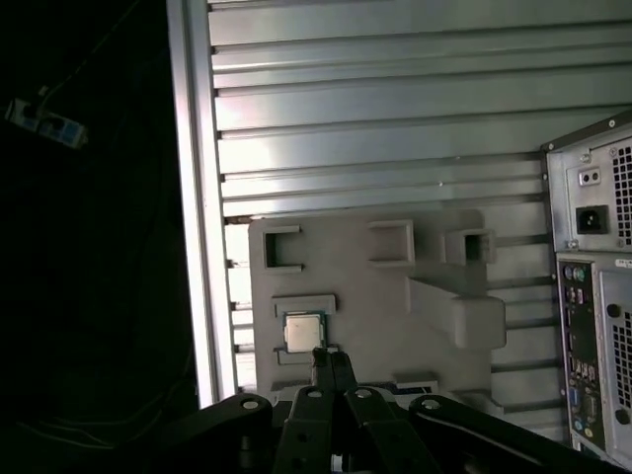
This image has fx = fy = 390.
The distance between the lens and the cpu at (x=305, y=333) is 34.7 centimetres.
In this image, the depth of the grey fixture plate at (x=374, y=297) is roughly 36.0 centimetres.
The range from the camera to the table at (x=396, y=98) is 36.5 centimetres.
